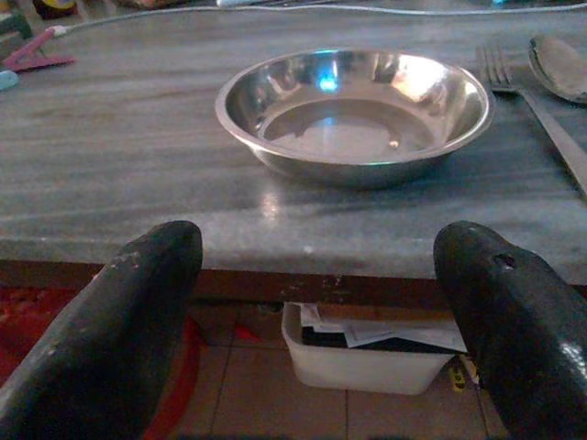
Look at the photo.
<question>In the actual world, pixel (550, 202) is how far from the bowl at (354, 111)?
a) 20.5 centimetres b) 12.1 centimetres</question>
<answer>b) 12.1 centimetres</answer>
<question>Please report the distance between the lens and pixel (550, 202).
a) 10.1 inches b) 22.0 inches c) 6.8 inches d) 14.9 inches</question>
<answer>c) 6.8 inches</answer>
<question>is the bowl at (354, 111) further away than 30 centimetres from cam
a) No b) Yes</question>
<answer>a) No</answer>
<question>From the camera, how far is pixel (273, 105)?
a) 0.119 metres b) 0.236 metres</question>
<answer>b) 0.236 metres</answer>
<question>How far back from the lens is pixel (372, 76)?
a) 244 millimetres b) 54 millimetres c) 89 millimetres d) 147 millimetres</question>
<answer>a) 244 millimetres</answer>
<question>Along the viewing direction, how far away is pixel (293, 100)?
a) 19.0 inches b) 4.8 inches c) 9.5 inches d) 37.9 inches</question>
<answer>c) 9.5 inches</answer>
